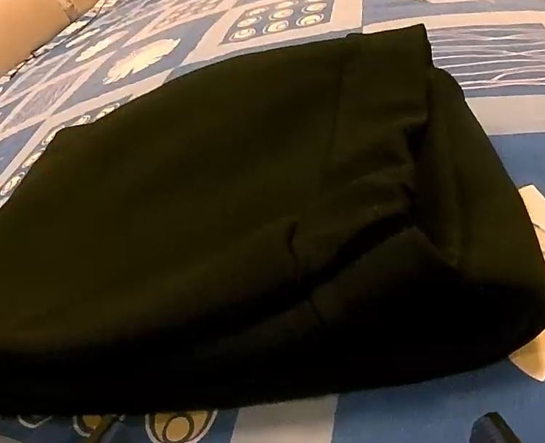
Q: What is the distance between the surface at (265, 137) and the surface at (53, 21), measured point to point? Answer in a sentence.
A: Between the surface at (265, 137) and the surface at (53, 21), the distance is 155.7 cm.
Q: If I'm looking through this camera, how far away is the surface at (265, 137)? Answer in a sentence.
A: Relative to the camera, the surface at (265, 137) sits at a depth of 20.4 cm.
Q: Need the closer of the surface at (406, 204) and the surface at (159, 131) to the camera. Answer in a sentence.
A: Between the surface at (406, 204) and the surface at (159, 131), the one closer to the camera is the surface at (406, 204).
Q: Looking at this photo, what's the depth of the surface at (474, 258)? Answer in a sentence.
A: The estimated depth of the surface at (474, 258) from the camera is 12.7 cm.
Q: How far is it from the surface at (423, 55) over to the surface at (474, 258)? Answer in a sentence.
A: Measured in 3D, the distance from the surface at (423, 55) to the surface at (474, 258) is 11.4 cm.
